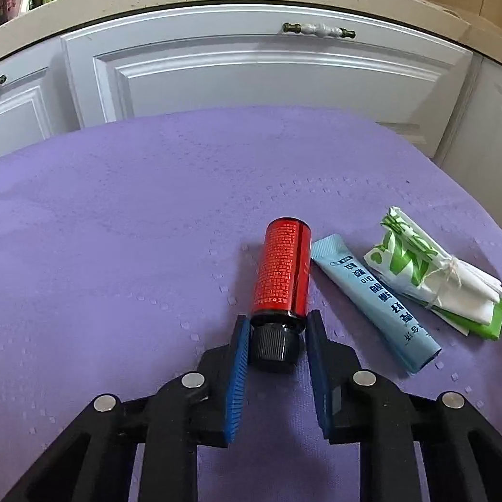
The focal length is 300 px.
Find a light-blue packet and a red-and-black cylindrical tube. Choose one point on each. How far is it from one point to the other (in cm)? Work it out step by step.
Light-blue packet: pixel (411, 343), depth ≈ 10.9 cm
Red-and-black cylindrical tube: pixel (280, 297), depth ≈ 11.7 cm
Gap in the image plane ≈ 5.8 cm
Depth gap = 11.7 − 10.9 = 0.8 cm
Total distance = √(gap in the image plane² + depth gap²) = √(5.8² + 0.8²) = 5.9 cm
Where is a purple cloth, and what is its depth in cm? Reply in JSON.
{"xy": [80, 267], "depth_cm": 13.8}
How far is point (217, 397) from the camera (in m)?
0.073
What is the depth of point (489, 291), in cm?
11.7
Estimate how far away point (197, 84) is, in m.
0.391
